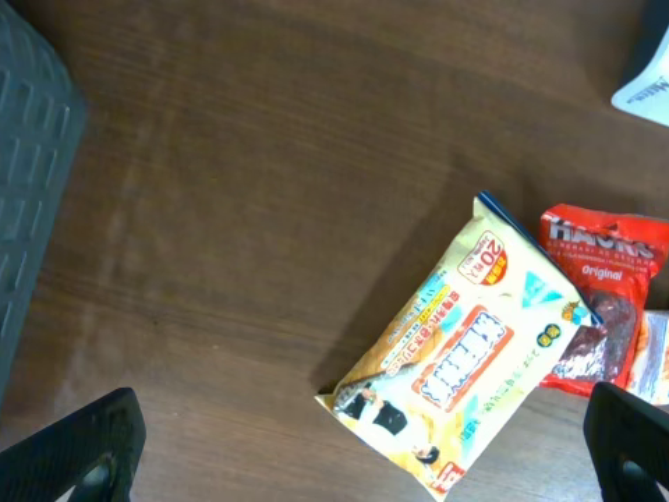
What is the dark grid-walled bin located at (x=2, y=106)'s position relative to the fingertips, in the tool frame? The fingertips need to go 200 mm left, 36 mm up and 184 mm forward.
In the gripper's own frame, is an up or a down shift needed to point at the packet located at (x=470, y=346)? To aim directly at the packet located at (x=470, y=346), the end effector must shift, in its own frame, down.
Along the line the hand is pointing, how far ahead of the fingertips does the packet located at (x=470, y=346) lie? Looks like 209 mm.
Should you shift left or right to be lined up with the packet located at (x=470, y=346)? My answer: right.
